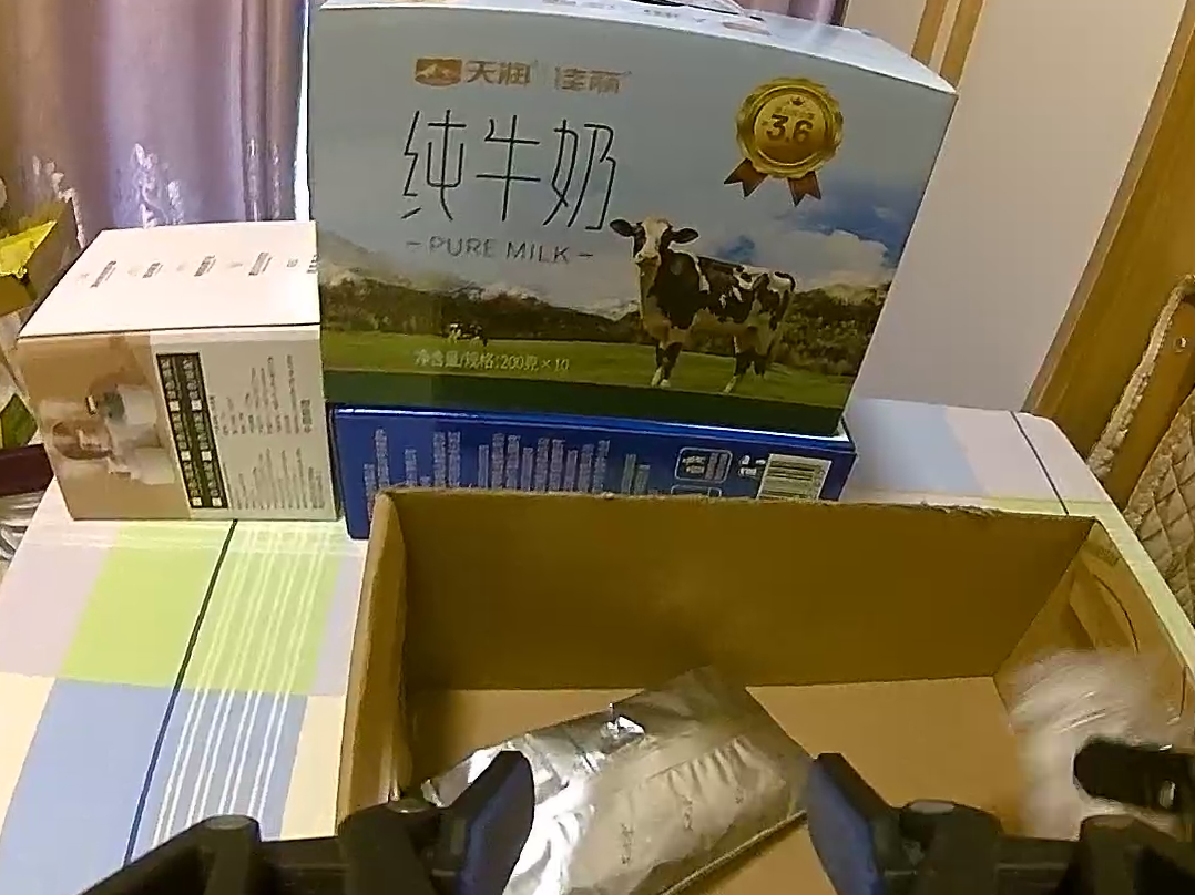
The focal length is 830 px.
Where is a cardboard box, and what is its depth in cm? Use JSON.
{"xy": [564, 189], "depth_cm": 32.5}
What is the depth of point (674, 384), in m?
0.408
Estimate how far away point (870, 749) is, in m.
0.417
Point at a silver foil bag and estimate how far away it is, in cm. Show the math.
Location: (663, 784)
Edge pixels: (587, 715), (671, 894)
Size in pixels = sqrt((671 - 587)^2 + (894 - 715)^2) = 198 px
Real size ≈ 7.9 cm
Depth = focal length * real size / size in pixels = 830 * 7.9 / 198 = 33.1 cm
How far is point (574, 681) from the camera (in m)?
0.400
